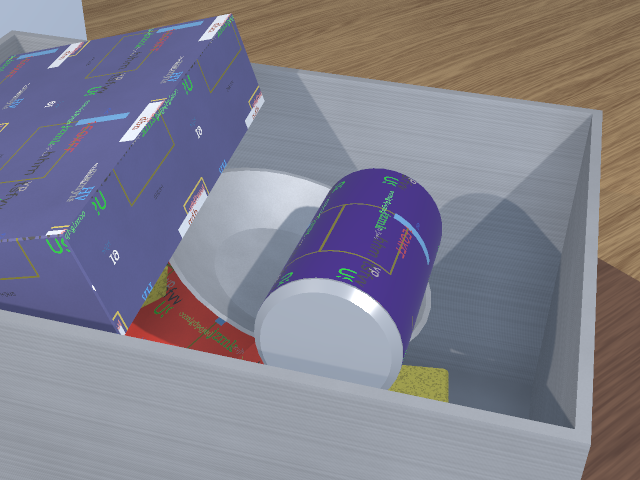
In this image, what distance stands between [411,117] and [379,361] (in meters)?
0.211

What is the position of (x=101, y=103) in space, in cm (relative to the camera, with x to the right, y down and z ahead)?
(-11.1, -6.9, 45.3)

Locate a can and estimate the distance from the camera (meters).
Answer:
(354, 282), 0.368 meters

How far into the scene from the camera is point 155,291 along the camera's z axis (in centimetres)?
51.9

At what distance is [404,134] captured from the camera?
54.9cm

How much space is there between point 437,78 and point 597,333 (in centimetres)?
233.1

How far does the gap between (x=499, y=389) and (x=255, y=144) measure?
0.800 ft

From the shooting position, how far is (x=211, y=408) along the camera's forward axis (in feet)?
1.151

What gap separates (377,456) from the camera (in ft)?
1.117

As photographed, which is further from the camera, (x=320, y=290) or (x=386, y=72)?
(x=386, y=72)

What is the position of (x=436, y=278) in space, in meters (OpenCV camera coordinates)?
(0.079, 0.026, 0.605)

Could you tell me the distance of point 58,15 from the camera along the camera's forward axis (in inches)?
92.34

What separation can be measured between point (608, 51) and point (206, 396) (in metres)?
3.072

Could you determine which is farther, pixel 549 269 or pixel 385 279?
pixel 549 269

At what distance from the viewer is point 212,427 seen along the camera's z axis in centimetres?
35.7

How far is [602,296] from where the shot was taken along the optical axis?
724 mm

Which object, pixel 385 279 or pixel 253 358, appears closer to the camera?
pixel 385 279

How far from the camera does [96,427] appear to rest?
37.8 centimetres
